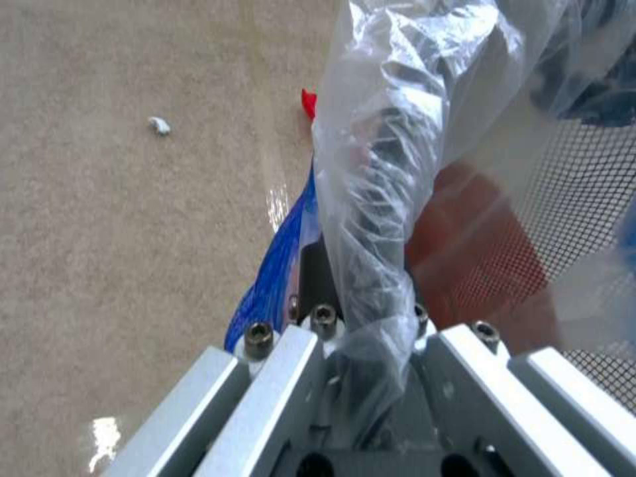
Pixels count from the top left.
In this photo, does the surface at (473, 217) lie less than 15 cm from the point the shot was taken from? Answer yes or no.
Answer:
No
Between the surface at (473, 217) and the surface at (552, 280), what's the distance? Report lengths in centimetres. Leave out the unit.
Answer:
5.5
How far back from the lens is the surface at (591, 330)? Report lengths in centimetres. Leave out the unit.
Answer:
18.6
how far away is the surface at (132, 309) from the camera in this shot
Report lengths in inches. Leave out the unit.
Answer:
17.3
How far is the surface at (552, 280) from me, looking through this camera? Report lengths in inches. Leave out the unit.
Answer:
7.8
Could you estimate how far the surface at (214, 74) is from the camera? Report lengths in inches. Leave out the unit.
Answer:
27.3
